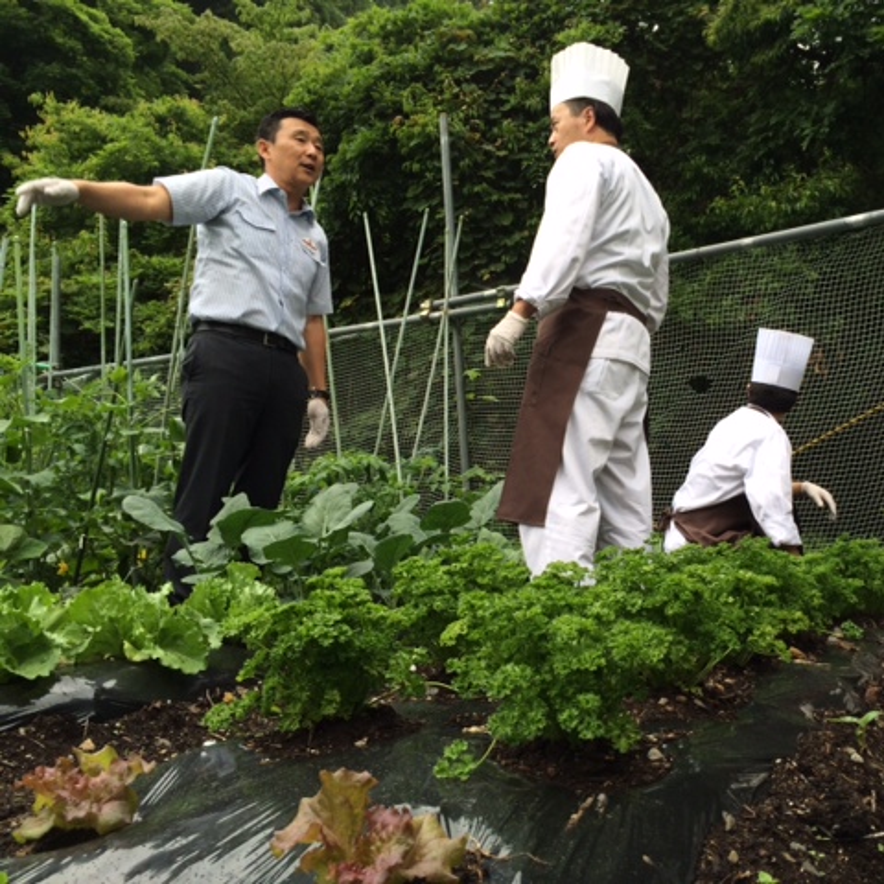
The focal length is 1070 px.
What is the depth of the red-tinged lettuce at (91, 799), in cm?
183.3
